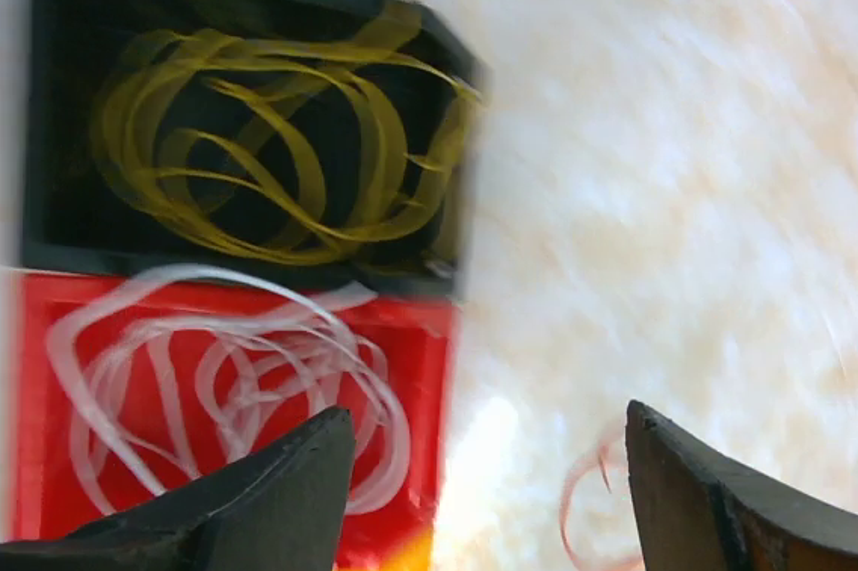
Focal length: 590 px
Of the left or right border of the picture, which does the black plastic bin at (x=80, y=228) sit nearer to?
Left.
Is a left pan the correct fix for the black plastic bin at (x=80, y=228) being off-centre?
Yes.
